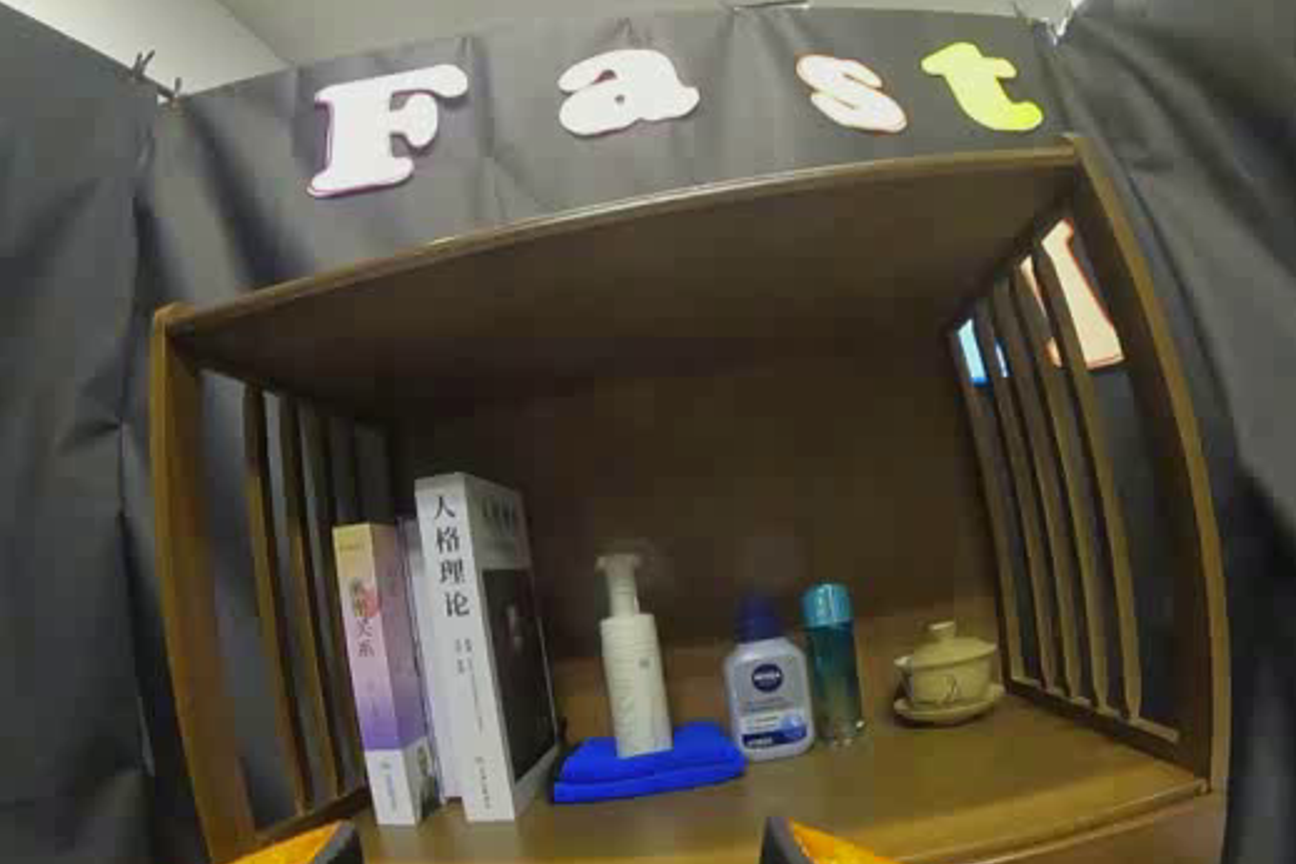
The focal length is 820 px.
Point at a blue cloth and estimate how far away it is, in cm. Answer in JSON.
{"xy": [705, 760], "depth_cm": 58.4}
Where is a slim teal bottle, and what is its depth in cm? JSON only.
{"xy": [825, 610], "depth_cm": 63.1}
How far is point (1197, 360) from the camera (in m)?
0.97
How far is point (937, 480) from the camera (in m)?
0.72
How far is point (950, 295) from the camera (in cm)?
59.2
